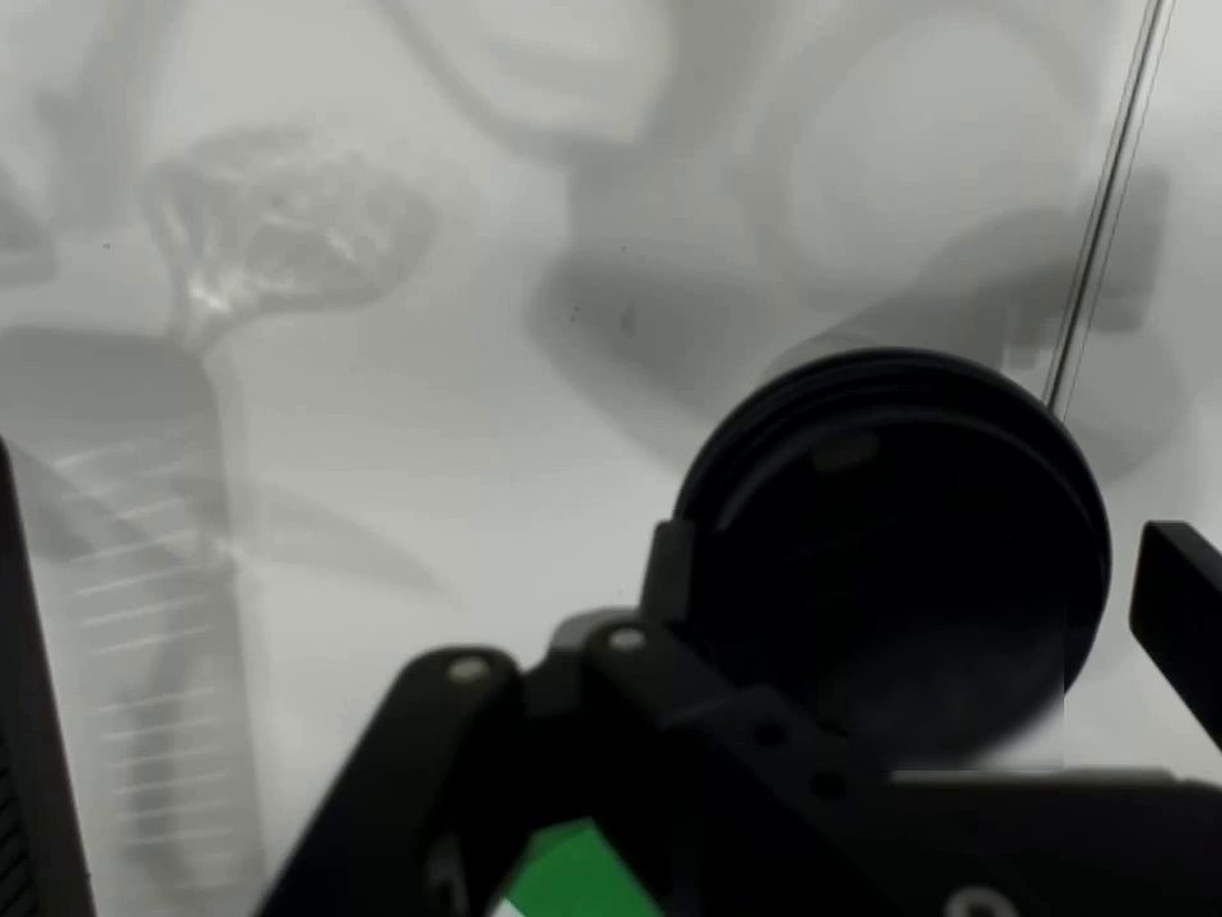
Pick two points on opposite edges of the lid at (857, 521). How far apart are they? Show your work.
Real size: about 7.7 cm
Edge pixels: (710, 438), (1088, 652)
Size in pixels = sqrt((1088 - 710)^2 + (652 - 438)^2) = 434 px
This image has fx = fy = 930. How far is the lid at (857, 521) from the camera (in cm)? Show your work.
Distance from the camera = focal length * real size / size in pixels = 930 * 7.7 / 434 = 16.5 cm
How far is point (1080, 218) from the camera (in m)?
0.240
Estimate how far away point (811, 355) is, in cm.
25.0
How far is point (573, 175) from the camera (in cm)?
23.4
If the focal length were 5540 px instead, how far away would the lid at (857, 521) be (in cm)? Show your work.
Distance from the camera = focal length * real size / size in pixels = 5540 * 7.7 / 434 = 98.3 cm
